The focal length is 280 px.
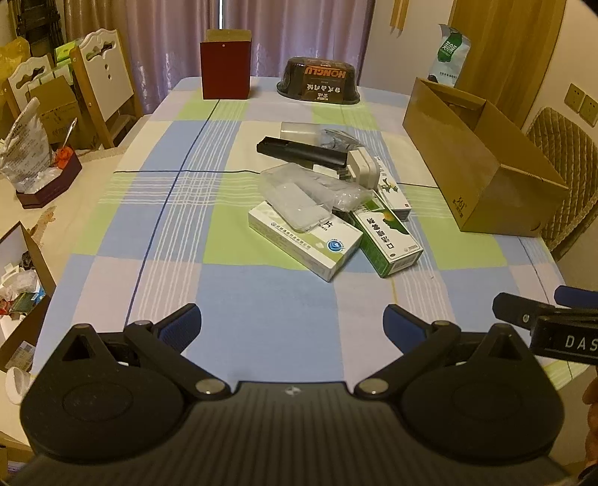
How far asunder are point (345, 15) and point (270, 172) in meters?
1.36

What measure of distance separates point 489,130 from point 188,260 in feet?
2.22

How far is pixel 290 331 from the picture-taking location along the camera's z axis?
260mm

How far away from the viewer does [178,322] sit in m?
0.11

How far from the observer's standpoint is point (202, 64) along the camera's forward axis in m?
0.50

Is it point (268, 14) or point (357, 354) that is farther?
point (268, 14)

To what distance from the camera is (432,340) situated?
3.10 inches

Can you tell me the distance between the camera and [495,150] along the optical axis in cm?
49.3

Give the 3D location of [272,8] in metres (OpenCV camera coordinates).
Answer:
(-0.108, -1.232, 1.113)

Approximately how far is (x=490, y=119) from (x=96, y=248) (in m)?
0.80

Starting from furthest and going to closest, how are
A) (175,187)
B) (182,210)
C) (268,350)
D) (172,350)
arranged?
(175,187) → (182,210) → (268,350) → (172,350)

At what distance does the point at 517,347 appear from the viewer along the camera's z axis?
62mm

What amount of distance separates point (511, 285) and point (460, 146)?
22.6 cm

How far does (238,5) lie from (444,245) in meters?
1.53

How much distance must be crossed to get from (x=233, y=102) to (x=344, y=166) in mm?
334

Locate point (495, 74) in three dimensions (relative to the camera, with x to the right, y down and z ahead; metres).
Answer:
(0.692, -0.561, 0.636)

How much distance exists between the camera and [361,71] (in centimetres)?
135.7

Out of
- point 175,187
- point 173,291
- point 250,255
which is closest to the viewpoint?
point 173,291

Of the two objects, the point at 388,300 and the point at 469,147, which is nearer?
the point at 388,300

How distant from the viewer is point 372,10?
1.06m

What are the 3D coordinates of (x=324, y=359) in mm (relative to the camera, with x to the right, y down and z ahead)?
(30, 113, 244)

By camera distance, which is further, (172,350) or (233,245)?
(233,245)

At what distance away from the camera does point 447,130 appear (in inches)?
15.34
